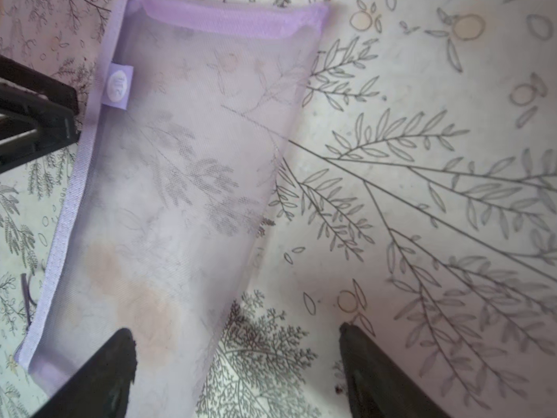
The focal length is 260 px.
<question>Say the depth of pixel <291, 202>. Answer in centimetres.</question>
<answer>11.2 cm</answer>
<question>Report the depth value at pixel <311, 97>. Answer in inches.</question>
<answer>4.3 in</answer>
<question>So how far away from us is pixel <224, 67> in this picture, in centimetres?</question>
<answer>11.9 cm</answer>
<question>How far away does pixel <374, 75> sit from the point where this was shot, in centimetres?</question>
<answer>10.4 cm</answer>
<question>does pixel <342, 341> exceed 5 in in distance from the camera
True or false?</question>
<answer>false</answer>
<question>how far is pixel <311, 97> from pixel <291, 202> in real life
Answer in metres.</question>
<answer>0.041 m</answer>
